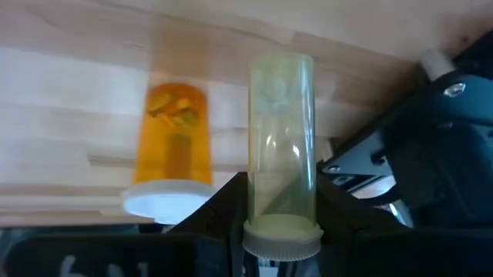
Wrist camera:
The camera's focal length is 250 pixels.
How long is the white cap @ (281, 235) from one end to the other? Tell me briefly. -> 24 mm or so.
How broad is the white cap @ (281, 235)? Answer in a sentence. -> It measures about 14 mm.
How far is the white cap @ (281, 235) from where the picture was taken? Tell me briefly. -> 77 mm from the camera.
